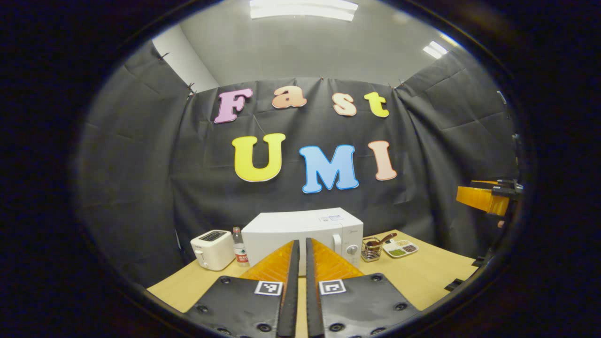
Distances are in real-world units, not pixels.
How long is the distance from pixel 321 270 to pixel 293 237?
1.371 feet

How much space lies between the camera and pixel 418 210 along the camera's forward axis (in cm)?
84.8

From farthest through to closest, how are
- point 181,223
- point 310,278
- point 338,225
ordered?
point 181,223
point 338,225
point 310,278

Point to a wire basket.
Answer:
[371, 249]

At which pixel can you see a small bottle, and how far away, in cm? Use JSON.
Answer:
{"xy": [239, 246], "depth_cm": 55.3}

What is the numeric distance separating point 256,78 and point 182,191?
7.822ft

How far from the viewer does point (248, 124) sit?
0.931m

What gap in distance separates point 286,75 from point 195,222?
2.589m

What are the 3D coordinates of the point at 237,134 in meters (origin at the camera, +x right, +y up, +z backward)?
(-0.417, 0.275, -0.908)

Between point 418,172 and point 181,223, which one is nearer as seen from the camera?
point 181,223

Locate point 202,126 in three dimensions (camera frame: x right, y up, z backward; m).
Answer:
(-0.738, 0.379, -0.903)

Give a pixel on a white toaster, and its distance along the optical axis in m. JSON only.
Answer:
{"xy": [212, 249], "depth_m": 0.466}

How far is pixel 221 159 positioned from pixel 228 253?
0.631 m

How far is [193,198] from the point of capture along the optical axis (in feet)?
2.586

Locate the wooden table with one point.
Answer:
[422,277]

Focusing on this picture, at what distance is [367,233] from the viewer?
2.771ft

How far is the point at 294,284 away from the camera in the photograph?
0.216ft

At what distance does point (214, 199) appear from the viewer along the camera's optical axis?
0.807m

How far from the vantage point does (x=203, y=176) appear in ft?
2.696

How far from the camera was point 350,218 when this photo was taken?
0.542 meters

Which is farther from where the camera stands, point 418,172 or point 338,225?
point 418,172

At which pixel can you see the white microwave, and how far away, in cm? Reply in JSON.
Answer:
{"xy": [305, 230], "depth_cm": 47.0}
